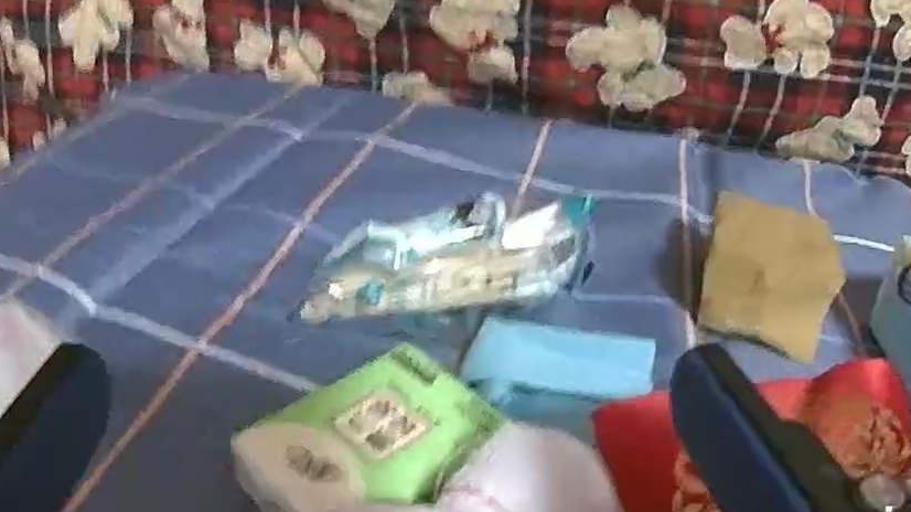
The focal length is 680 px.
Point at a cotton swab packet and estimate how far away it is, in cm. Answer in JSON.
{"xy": [452, 265], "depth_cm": 23.7}
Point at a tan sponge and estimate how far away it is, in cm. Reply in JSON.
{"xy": [767, 276], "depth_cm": 22.8}
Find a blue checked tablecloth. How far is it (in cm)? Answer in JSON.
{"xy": [188, 199], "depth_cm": 33.2}
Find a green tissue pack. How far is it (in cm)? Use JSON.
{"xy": [364, 430], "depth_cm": 17.6}
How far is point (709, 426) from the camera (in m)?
0.091
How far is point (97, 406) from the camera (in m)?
0.098
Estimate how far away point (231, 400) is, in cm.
21.6
